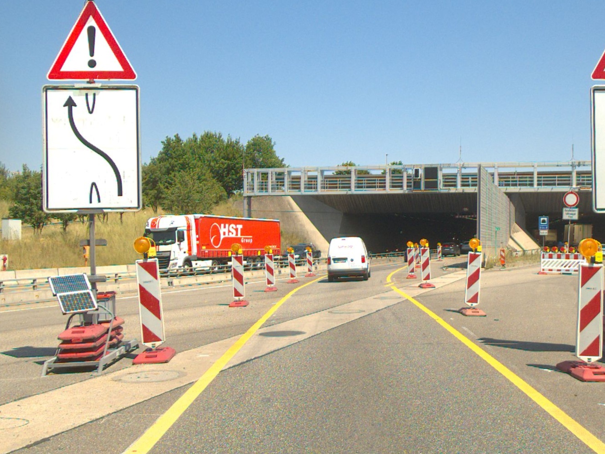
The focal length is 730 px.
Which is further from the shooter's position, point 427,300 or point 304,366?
point 427,300

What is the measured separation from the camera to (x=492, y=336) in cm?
1138

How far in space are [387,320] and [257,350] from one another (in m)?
4.26

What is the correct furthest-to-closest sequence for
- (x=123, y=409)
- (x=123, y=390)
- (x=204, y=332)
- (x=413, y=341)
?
(x=204, y=332) → (x=413, y=341) → (x=123, y=390) → (x=123, y=409)

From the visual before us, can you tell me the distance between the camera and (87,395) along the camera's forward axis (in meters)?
7.30

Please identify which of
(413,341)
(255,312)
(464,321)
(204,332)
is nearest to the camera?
(413,341)

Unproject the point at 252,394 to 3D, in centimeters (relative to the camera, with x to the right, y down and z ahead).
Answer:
(-49, 157, 726)

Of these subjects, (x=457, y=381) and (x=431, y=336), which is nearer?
(x=457, y=381)

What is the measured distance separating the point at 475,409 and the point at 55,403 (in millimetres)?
3868

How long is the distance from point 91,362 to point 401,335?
4.90m

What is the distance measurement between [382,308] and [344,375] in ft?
26.6

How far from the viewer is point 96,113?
9.94 metres

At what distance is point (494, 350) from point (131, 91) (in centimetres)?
597

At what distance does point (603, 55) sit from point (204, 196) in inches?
2572

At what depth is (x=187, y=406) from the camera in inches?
262

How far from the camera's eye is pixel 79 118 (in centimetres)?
994

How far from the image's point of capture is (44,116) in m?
9.95

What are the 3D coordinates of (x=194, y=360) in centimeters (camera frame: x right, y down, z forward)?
(-136, 161, 933)

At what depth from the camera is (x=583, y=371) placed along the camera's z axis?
8.89 meters

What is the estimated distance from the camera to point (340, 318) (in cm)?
1395

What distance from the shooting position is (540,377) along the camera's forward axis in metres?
8.16

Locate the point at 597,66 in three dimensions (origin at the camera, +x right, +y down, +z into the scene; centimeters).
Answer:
(394, -204, 958)
